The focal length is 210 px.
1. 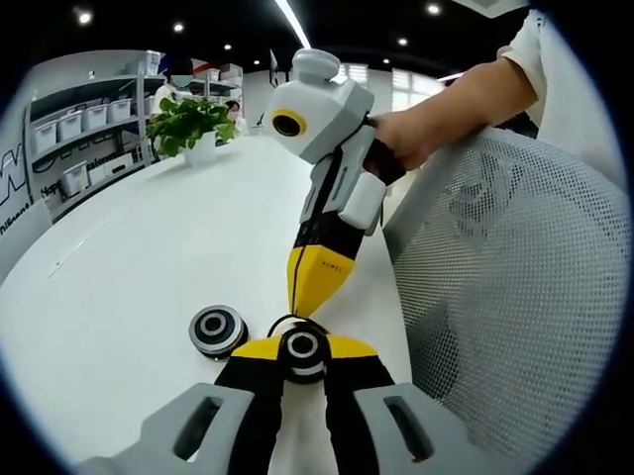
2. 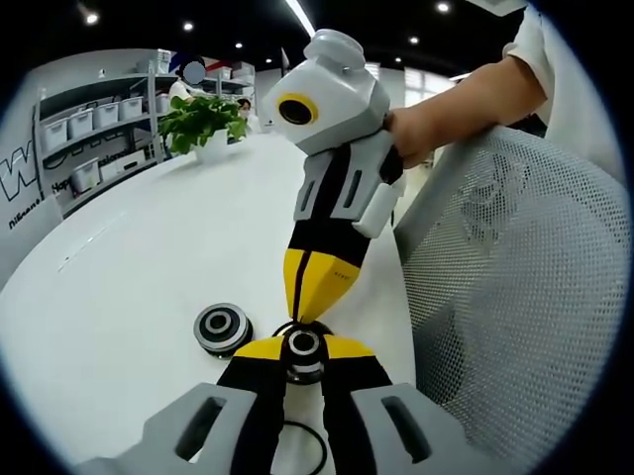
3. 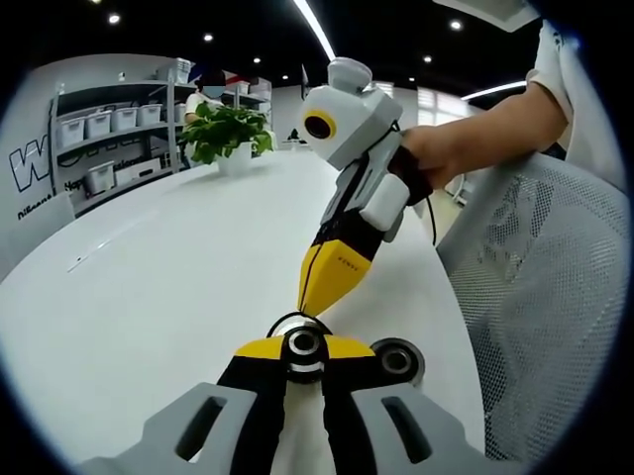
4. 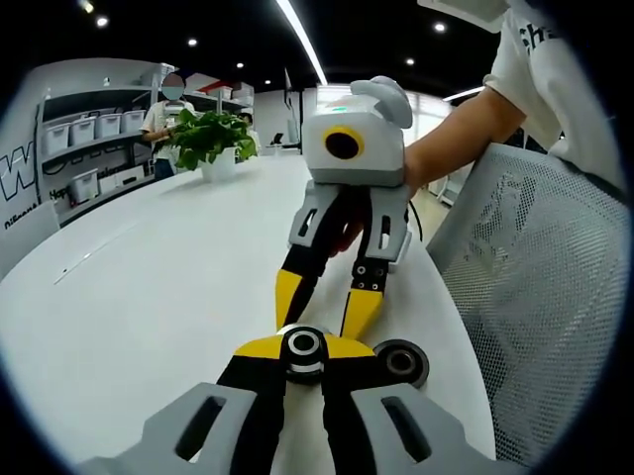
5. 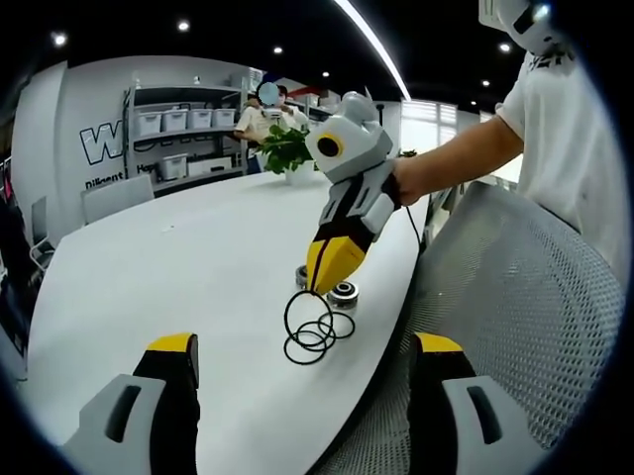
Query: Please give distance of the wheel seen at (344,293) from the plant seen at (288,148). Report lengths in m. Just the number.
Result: 0.805
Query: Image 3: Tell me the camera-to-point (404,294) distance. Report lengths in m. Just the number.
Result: 0.186
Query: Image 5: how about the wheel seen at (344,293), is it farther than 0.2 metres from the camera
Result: yes
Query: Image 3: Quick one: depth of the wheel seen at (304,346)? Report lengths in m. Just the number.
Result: 0.117
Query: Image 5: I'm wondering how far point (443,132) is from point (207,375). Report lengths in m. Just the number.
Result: 6.078
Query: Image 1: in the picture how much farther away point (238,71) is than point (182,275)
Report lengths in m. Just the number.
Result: 2.951
